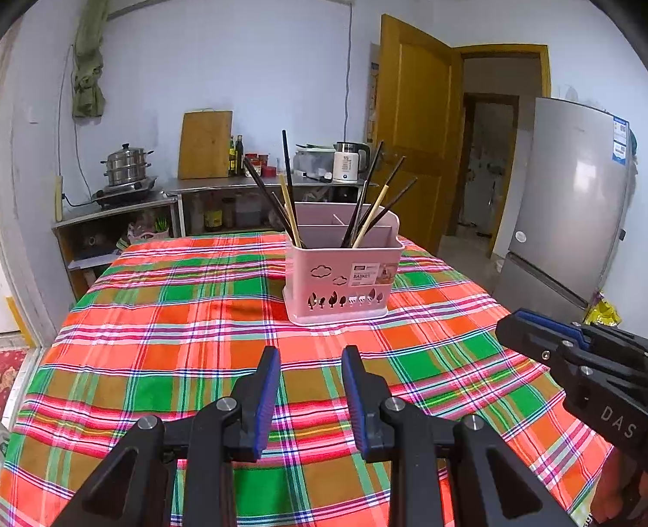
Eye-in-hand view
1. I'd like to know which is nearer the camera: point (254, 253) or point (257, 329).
Point (257, 329) is closer.
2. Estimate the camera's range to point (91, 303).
Point (91, 303) sits about 31.0cm away.
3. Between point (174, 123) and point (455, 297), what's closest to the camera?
Going with point (455, 297).
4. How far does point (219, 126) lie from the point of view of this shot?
139.5cm from the camera.
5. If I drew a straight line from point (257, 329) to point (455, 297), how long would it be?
Roughly 34.1cm.
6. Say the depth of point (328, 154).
It's roughly 155.2cm from the lens.
